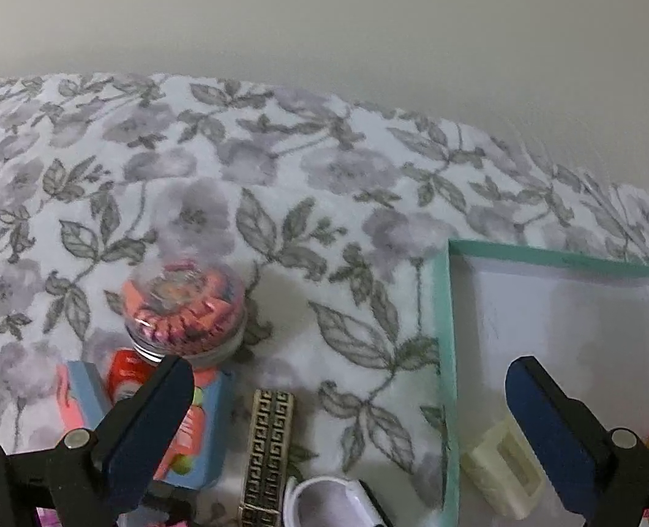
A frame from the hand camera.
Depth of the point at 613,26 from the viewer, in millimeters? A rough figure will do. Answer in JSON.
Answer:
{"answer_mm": 222}
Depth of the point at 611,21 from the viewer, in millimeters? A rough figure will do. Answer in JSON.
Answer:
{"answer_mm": 219}
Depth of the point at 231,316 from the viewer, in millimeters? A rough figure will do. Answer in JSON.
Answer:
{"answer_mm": 184}
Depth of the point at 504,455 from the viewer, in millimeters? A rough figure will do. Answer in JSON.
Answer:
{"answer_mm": 157}
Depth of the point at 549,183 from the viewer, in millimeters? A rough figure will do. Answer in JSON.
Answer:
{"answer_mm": 314}
